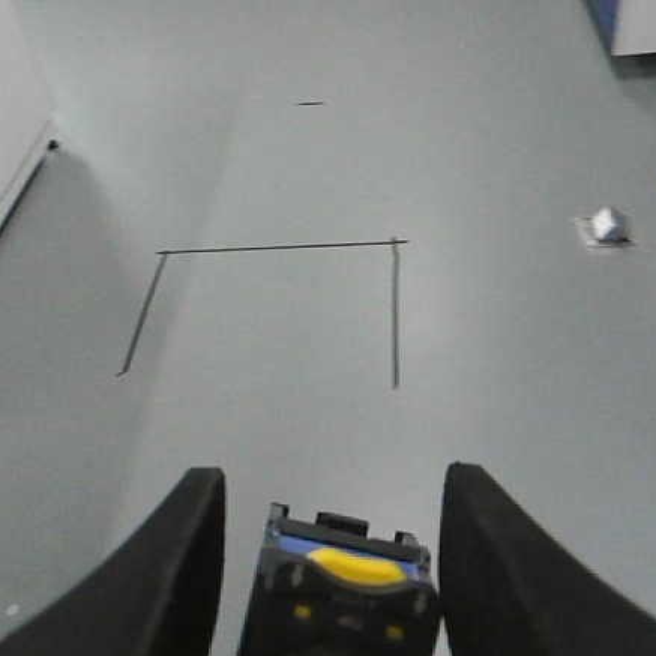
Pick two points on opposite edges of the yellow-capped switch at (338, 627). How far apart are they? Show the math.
Physical size ≈ 2.8 cm
Edge pixels: (248, 611), (434, 645)
Size in pixels = √((434 - 248)² + (645 - 611)²) = 189 px
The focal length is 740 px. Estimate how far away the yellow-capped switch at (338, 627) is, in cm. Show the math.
Distance = focal length · physical size / size in pixels = 740 · 2.8 / 189 = 11.0 cm
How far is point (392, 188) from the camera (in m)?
2.05
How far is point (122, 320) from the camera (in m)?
1.79
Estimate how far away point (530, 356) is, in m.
1.56
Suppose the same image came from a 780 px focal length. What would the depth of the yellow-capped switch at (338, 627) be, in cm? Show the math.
Distance = focal length · physical size / size in pixels = 780 · 2.8 / 189 = 11.6 cm
